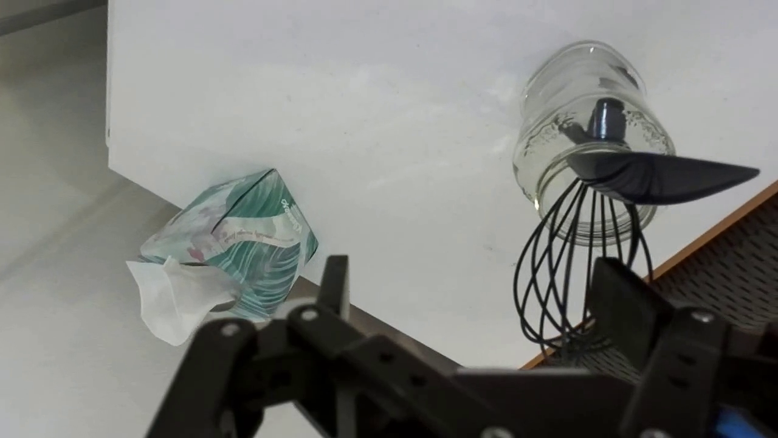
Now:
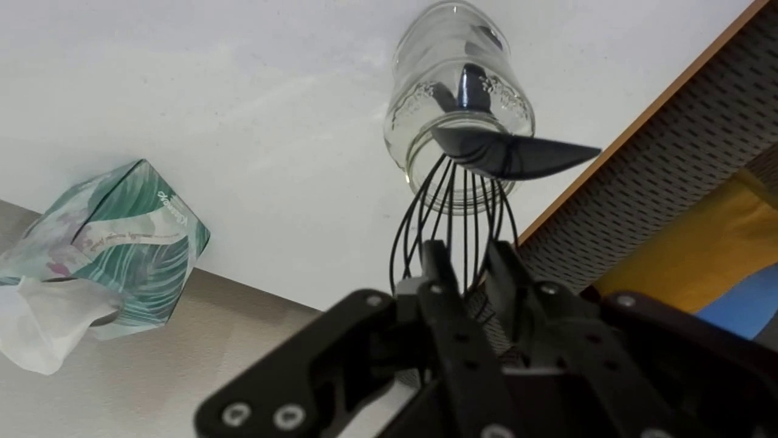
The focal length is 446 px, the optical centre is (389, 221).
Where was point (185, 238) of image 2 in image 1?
[297, 244]
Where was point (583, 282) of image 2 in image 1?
hidden
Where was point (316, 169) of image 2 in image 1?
[428, 194]
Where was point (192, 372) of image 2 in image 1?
hidden
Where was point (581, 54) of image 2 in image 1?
[726, 102]
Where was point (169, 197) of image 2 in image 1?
[289, 205]
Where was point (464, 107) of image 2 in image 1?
[602, 138]
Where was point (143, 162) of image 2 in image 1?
[274, 171]
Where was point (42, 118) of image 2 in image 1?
[199, 125]
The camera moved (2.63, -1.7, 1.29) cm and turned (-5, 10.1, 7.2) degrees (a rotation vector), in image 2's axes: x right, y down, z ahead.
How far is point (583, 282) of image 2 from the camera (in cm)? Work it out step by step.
Match in image 1: hidden, so can't triangulate
Depth by eye: about 62.7 cm
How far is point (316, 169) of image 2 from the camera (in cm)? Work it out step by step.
Match in image 1: (428, 194)
Lens distortion: small
Corrected for the turn = (428, 194) rotated by (5, -10.1, -7.2) degrees = (343, 155)
Parallax in x = 343 - 316 = 27 px
Pixels from centre = 343 - 389 = -46 px
Depth = (focal length * move right - pixels from centre * move ahead) / parallax = (446 * 2.63 - (-46) * 1.29) / 27 = (1172.98 - (-59.34)) / 27 = 1232.32 / 27 = 45.6 cm
